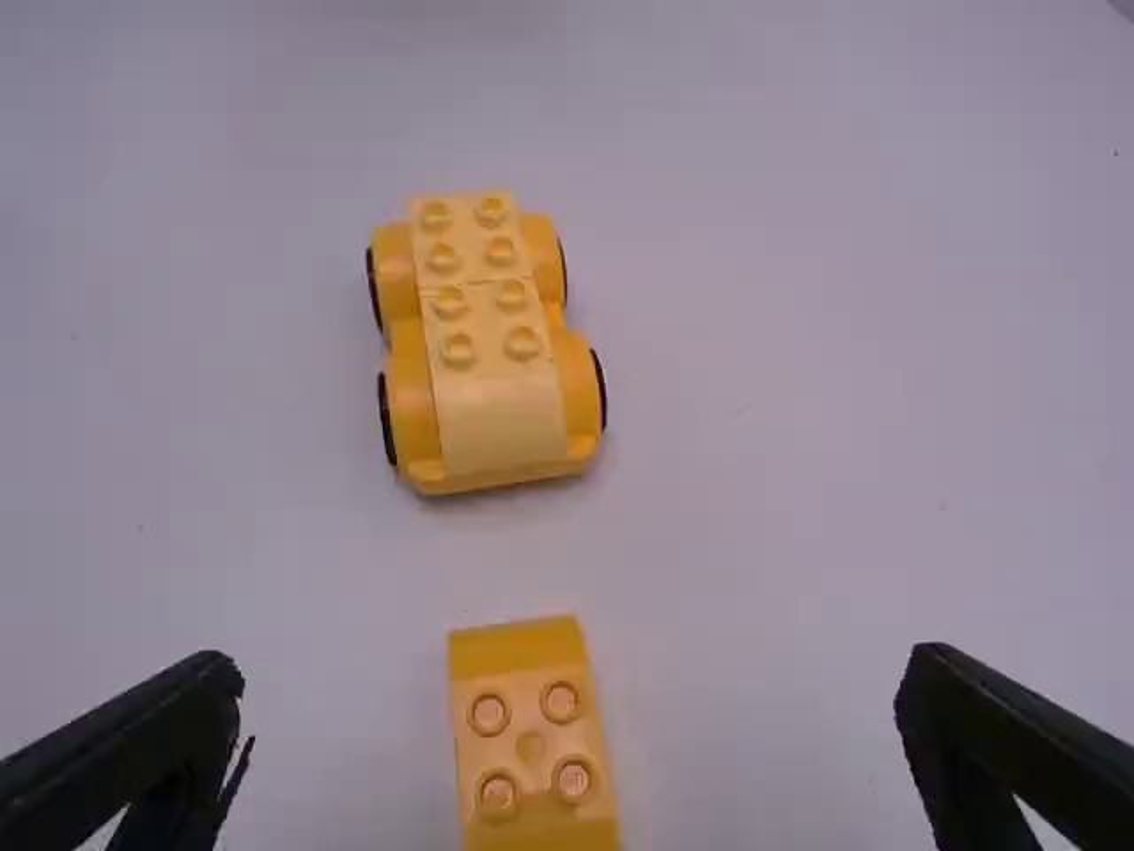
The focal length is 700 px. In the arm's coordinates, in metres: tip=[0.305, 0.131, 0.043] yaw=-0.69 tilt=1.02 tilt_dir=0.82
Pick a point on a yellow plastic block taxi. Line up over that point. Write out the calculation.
Yellow plastic block taxi: pixel (489, 389)
Where the gripper would land: (549, 749)
Error right in the picture ≈ -0.016 m
Error up in the picture ≈ 0.083 m
Picture right, in the arm's axes = (cos(yaw), sin(yaw)) = (cos(-0.69), sin(-0.69)) = (0.771, -0.637)
Picture up, in the arm's axes = (-sin(yaw), cos(yaw)) = (0.637, 0.771)
Move = error right × picture right + error up × picture up = -0.016 × (0.771, -0.637) + 0.083 × (0.637, 0.771) = (0.041, 0.074) m
New position = tip + move = (0.305, 0.131) + (0.041, 0.074) = (0.346, 0.205) m
Distance to move = √(0.041² + 0.074²) = 0.085 m
Already lined up (within 0.02 m)? 0.085 ≥ 0.02, so no
